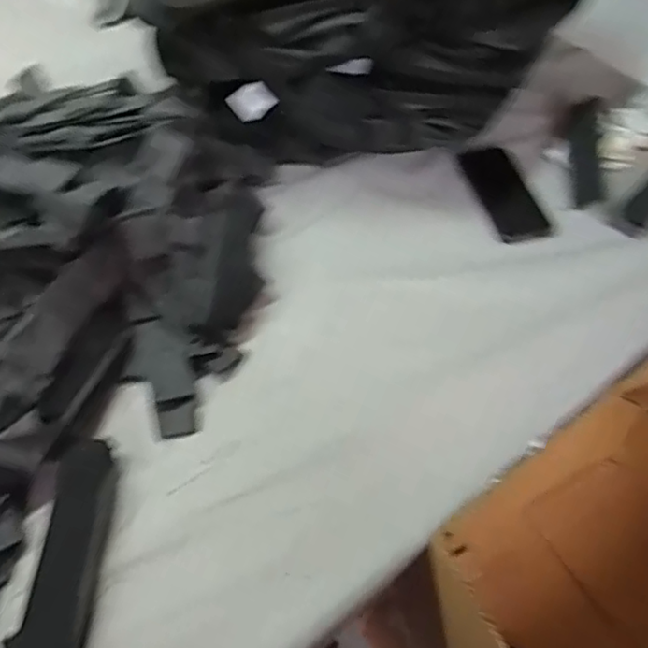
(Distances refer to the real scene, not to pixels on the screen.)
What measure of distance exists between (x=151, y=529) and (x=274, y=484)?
0.113 m

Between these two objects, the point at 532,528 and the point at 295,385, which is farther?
the point at 532,528

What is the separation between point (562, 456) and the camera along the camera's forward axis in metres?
1.015

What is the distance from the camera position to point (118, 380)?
0.604m

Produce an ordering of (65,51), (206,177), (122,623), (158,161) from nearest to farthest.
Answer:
(122,623) < (158,161) < (206,177) < (65,51)

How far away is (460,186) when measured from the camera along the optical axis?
2.547ft

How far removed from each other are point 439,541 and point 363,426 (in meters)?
0.124

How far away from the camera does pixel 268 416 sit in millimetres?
594

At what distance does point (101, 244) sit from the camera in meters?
0.593

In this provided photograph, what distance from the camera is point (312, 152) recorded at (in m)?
0.805

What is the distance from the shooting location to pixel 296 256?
70.0 centimetres

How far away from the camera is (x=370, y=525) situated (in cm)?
52.5

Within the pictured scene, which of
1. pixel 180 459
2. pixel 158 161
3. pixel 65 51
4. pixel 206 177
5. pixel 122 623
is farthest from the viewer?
pixel 65 51

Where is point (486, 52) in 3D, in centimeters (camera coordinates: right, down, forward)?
(20.0, -33.4, 72.4)

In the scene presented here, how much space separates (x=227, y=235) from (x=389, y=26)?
1.045 ft

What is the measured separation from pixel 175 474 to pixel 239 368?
0.400 feet

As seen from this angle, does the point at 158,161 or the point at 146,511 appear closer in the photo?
the point at 146,511

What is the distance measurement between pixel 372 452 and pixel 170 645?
0.229 m

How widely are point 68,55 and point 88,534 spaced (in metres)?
0.795

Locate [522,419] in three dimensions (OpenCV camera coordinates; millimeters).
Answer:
(190, 91, 571)

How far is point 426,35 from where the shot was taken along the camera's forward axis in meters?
0.714

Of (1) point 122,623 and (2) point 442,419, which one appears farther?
(2) point 442,419

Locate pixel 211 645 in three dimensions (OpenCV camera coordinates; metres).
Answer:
(-0.089, 0.257, 0.487)
